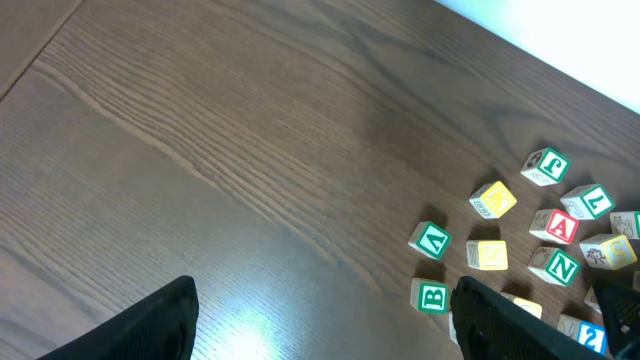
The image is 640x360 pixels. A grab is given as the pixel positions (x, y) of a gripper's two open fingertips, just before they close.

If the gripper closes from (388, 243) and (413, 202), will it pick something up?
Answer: No

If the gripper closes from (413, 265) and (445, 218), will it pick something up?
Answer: Yes

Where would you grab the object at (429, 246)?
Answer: [[406, 227], [446, 253]]

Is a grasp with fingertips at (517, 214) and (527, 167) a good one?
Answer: No

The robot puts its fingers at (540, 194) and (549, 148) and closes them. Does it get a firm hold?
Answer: Yes

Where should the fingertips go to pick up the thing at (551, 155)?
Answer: [[533, 145], [545, 193]]

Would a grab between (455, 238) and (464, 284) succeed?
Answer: No

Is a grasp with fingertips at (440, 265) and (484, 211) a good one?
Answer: No

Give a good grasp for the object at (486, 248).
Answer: [[480, 227], [484, 281]]

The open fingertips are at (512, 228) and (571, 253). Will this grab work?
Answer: No

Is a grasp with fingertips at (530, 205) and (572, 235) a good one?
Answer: Yes

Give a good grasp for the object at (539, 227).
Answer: [[518, 215], [575, 243]]

